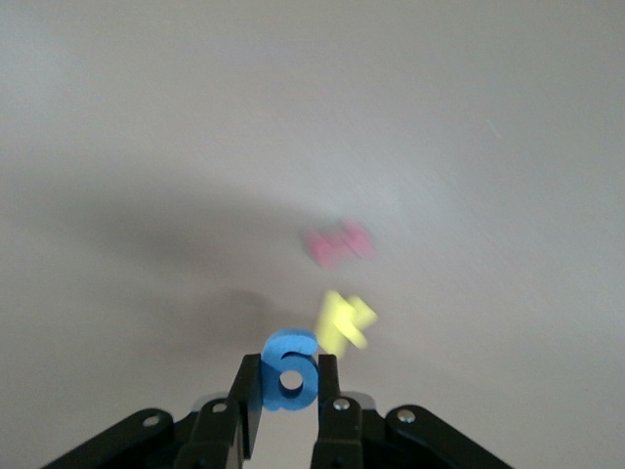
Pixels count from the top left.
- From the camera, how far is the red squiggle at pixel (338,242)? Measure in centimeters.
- About 21 centimeters
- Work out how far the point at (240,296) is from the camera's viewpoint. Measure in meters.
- About 0.21 meters
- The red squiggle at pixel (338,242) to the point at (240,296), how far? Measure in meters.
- About 0.06 meters
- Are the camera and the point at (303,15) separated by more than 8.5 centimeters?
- Yes
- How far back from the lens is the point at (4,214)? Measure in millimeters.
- About 201 millimeters
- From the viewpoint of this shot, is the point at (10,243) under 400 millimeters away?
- Yes
